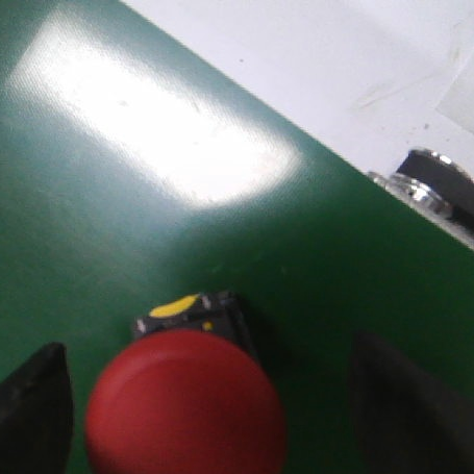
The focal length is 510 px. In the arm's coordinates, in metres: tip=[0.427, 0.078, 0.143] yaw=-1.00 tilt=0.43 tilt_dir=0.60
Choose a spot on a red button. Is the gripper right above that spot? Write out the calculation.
Red button: pixel (186, 422)
Going straight down, the gripper lands at: (217, 378)
Gap right in the picture: about -0.006 m
Gap up in the picture: about -0.006 m
Picture right, in the arm's axes = (cos(yaw), sin(yaw)) = (cos(-1.00), sin(-1.00)) = (0.540, -0.841)
Picture up, in the arm's axes = (-sin(yaw), cos(yaw)) = (0.841, 0.540)
Move = gap right * picture right + gap up * picture up = -0.006 * (0.540, -0.841) + (-0.006) * (0.841, 0.540) = (-0.008, 0.002) m
Goal = tip + move = (0.427, 0.078) + (-0.008, 0.002) = (0.419, 0.080) m
Distance to move = sqrt((-0.008)^2 + 0.002^2) = 0.008 m
Lined up (within 0.02 m)? 0.008 < 0.02, so yes
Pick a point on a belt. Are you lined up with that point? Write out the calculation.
Belt: pixel (32, 188)
Going straight down, the gripper lands at: (217, 378)
Gap right in the picture: about -0.060 m
Gap up in the picture: about 0.053 m
Picture right, in the arm's axes = (cos(yaw), sin(yaw)) = (cos(-1.00), sin(-1.00)) = (0.540, -0.841)
Picture up, in the arm's axes = (-sin(yaw), cos(yaw)) = (0.841, 0.540)
Move = gap right * picture right + gap up * picture up = -0.060 * (0.540, -0.841) + 0.053 * (0.841, 0.540) = (0.012, 0.079) m
Goal = tip + move = (0.427, 0.078) + (0.012, 0.079) = (0.439, 0.157) m
Distance to move = sqrt(0.012^2 + 0.079^2) = 0.080 m
Lined up (within 0.02 m)? 0.080 >= 0.02, so no
